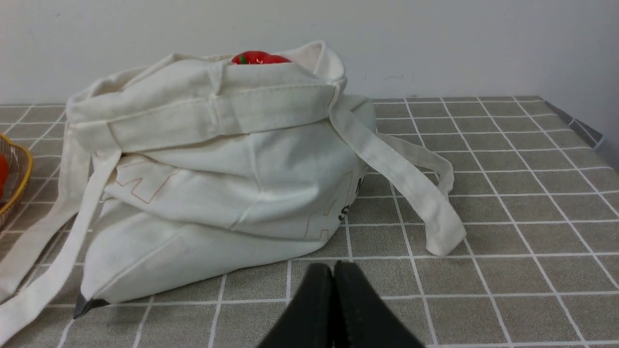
In camera coordinates, point (491, 327) has a depth of 0.309 meters.
Between point (145, 319) and point (98, 44), the one closer to the camera is point (145, 319).
The distance of point (63, 218) from point (491, 327) is about 0.364 meters.
